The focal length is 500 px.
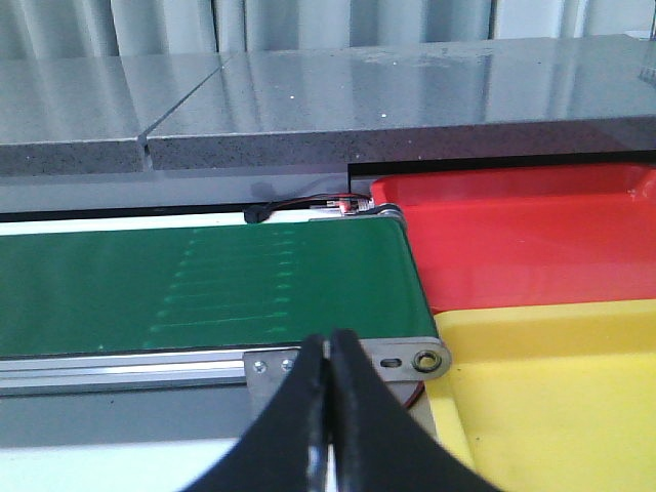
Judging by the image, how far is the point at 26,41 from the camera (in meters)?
1.137

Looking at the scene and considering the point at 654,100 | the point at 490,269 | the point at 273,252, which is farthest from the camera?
the point at 654,100

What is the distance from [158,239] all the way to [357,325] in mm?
189

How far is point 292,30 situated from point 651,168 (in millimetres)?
826

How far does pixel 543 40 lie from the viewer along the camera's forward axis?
101.6 cm

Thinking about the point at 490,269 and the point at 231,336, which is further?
the point at 490,269

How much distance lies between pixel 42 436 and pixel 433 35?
1.084 m

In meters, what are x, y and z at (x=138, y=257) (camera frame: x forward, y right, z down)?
(0.374, -0.137, 0.018)

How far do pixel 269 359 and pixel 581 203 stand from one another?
443 mm

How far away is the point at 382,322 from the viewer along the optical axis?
294 millimetres

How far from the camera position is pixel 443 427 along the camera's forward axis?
0.906 feet

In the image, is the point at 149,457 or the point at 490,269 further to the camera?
the point at 490,269

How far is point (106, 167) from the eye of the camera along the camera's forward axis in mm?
556

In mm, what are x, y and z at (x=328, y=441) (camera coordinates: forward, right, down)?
(86, 1, 35)

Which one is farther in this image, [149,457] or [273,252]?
[273,252]

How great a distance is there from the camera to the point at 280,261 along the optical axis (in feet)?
1.182

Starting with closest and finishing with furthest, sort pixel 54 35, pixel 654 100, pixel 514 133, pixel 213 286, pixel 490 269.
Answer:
1. pixel 213 286
2. pixel 490 269
3. pixel 514 133
4. pixel 654 100
5. pixel 54 35

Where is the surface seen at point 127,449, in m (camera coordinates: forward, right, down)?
(0.310, -0.120, 0.131)

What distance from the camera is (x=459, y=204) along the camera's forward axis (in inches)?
22.84

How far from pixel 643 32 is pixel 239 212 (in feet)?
3.160

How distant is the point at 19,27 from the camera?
1124 mm

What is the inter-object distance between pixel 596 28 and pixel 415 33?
378 millimetres

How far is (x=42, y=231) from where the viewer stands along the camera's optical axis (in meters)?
0.580
